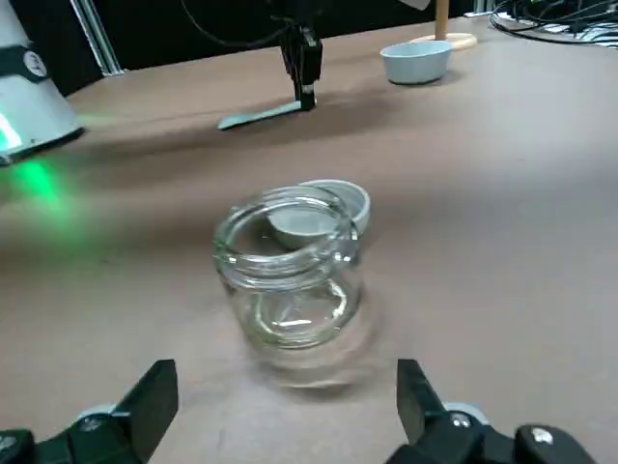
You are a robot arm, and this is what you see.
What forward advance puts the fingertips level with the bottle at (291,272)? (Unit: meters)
0.055 m
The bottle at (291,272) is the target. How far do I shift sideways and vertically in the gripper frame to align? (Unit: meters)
0.002 m to the left / 0.027 m up
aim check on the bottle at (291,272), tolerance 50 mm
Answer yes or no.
Yes
